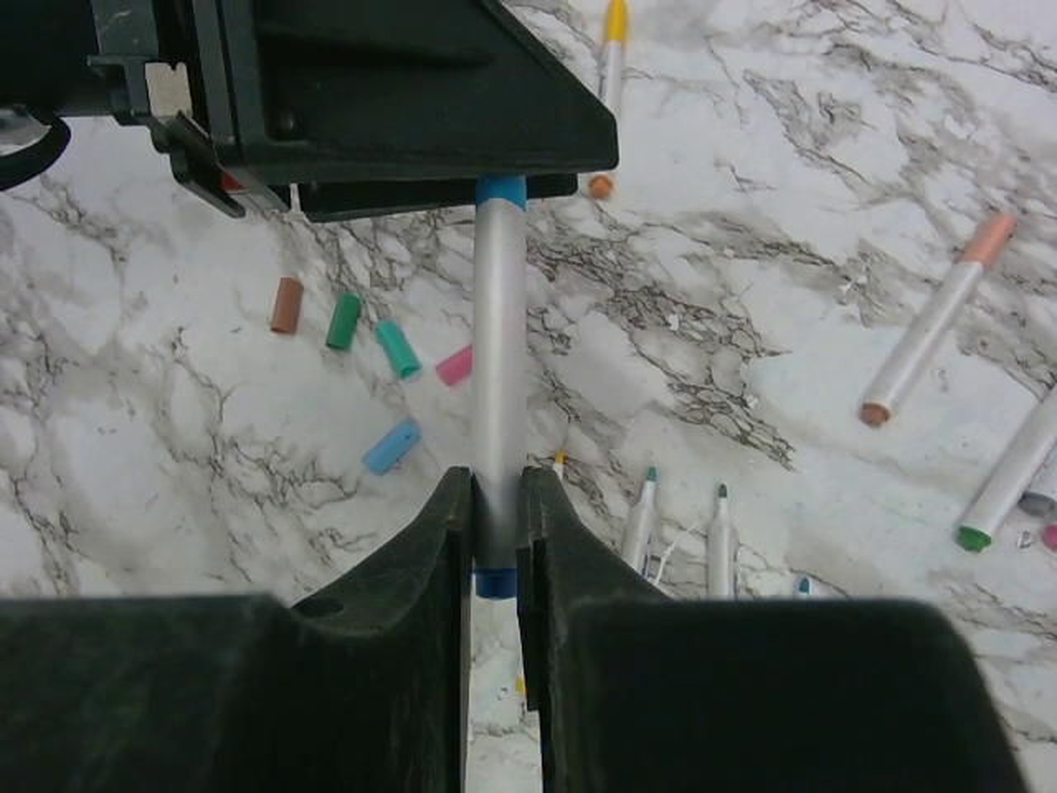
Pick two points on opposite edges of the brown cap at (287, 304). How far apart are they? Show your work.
Real size: about 3.1 cm
Opposite edges: (281, 333), (293, 280)
Size in the image = sqrt((293 - 281)^2 + (333 - 280)^2) = 54 px
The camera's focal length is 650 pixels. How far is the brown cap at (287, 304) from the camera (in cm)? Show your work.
Distance = focal length * real size / size in the image = 650 * 3.1 / 54 = 37.3 cm
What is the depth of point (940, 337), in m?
0.305
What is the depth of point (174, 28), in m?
0.122
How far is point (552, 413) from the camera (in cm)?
32.9
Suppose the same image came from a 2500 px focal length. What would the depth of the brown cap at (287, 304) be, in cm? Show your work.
Distance = focal length * real size / size in the image = 2500 * 3.1 / 54 = 143.5 cm
